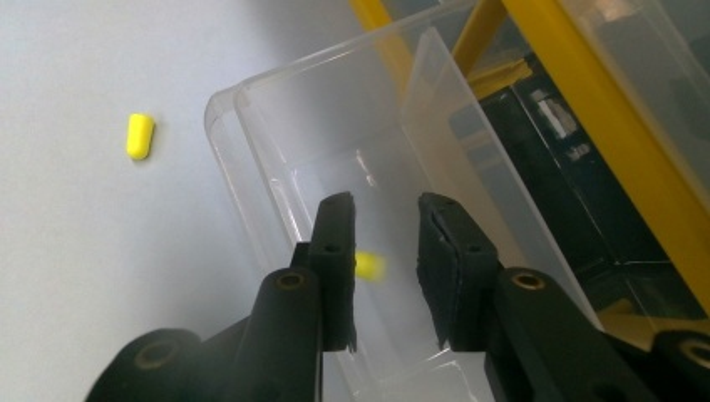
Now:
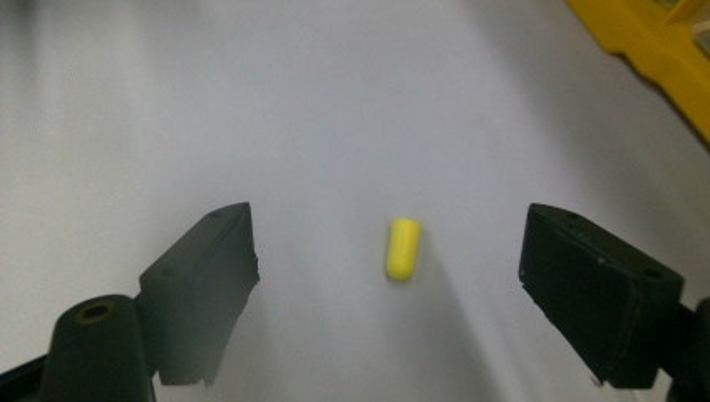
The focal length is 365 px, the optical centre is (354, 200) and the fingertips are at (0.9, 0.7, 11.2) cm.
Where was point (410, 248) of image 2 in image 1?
[144, 136]
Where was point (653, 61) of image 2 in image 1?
out of view
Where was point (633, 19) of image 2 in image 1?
out of view
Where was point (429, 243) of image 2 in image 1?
[164, 130]
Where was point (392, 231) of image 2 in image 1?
[129, 124]
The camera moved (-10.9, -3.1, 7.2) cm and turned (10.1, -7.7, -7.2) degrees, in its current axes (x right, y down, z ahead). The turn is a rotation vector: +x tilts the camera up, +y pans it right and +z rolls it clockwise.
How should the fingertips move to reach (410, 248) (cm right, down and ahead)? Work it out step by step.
In image 1: (144, 136)
Lens distortion: small
Without the rotation = (144, 136) rotated by (-10.1, 7.7, 7.2) degrees = (213, 182)
Disparity in x = 213 - 410 = -197 px
Pixels from centre = 213 - 354 = -141 px
Depth = (focal length × move right - pixels from centre × move ahead) / disparity = (365 × (-10.9) - (-141) × 7.2) / (-197) = (-3978.5 - (-1015.2)) / (-197) = -2963.3 / (-197) = 15.0 cm
Right of the camera = (x - centre x) × depth / focal length = (410 - 354) × 15.0 / 365 = 2.3 cm
Down from the camera = (y - centre y) × depth / focal length = (248 - 200) × 15.0 / 365 = 2.0 cm
Offset = (right, down, depth) - fingertips = (2.3, 2.0, 15.0) - (0.9, 0.7, 11.2) = (1.4, 1.3, 3.8) cm
Between the fingers? no
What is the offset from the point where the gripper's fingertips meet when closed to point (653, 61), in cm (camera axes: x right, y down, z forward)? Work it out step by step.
In image 1: out of view, so can't triangulate
Estimated depth ≈ 17.3 cm
Right of the camera ≈ 14.3 cm
Down from the camera ≈ -6.7 cm
Offset = (right, down, depth) - fingertips = (14.3, -6.7, 17.3) - (0.9, 0.7, 11.2) = (13.4, -7.4, 6.1) cm
Between the fingers? no
